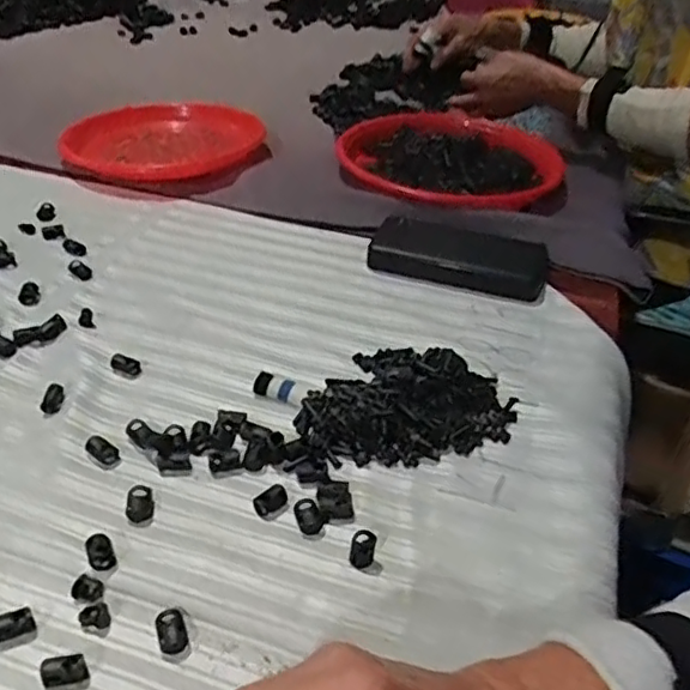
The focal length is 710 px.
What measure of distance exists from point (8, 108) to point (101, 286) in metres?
0.430

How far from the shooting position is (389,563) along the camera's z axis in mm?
390

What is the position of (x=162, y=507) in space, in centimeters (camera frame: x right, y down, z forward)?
(-10.7, 9.5, 41.4)

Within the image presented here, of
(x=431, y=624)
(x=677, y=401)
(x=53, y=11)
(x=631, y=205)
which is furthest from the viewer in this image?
(x=53, y=11)

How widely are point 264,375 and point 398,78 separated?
0.600 metres

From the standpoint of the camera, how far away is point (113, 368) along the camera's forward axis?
1.662ft

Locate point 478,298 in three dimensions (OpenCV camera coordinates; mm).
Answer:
(110, -38, 589)

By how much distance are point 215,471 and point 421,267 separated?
0.269 metres

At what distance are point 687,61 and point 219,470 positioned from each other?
1.620ft

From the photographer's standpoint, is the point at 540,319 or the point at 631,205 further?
the point at 631,205

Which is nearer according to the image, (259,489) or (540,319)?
(259,489)

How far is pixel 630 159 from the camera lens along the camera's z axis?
0.697m

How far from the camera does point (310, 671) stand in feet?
0.774

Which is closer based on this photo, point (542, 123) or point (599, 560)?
point (599, 560)

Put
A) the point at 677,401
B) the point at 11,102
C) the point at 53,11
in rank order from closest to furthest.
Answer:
the point at 677,401 → the point at 11,102 → the point at 53,11

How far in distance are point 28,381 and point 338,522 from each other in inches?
9.54

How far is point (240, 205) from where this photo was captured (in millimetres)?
714

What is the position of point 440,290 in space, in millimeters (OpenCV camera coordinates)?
(80, -46, 600)

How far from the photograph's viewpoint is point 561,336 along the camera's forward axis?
545 millimetres

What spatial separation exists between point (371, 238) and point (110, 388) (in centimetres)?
27.7

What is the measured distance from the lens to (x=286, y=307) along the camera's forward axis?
0.587m

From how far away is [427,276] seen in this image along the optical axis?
610mm

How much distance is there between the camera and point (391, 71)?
37.67 inches
